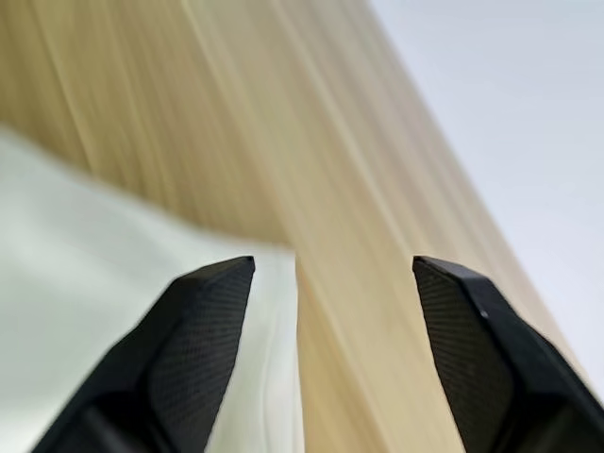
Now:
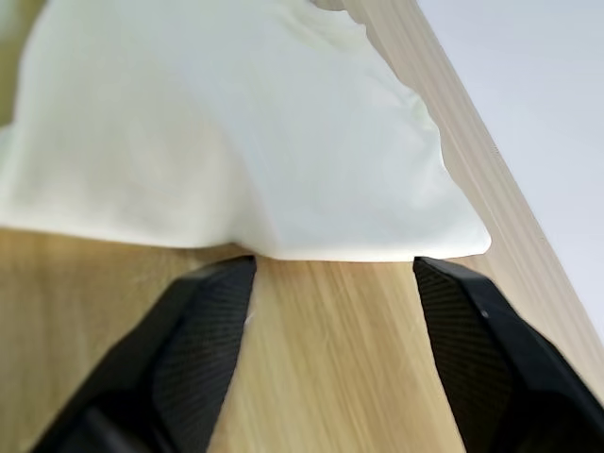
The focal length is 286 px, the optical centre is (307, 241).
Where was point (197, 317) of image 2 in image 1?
on the gripper
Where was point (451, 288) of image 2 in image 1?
on the gripper
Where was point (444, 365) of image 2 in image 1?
on the gripper
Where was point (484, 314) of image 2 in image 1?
on the gripper
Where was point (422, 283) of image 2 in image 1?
on the gripper
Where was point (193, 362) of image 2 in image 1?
on the gripper
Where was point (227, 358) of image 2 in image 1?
on the gripper
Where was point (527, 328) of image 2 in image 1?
on the gripper
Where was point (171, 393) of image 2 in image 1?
on the gripper
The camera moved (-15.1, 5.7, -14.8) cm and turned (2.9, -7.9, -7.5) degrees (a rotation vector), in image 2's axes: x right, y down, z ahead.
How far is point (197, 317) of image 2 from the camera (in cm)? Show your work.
Match in image 1: it moves with the camera, so can't triangulate
Depth: about 6.7 cm
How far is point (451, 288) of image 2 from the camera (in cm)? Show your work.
Match in image 1: it moves with the camera, so can't triangulate
Depth: about 7.2 cm
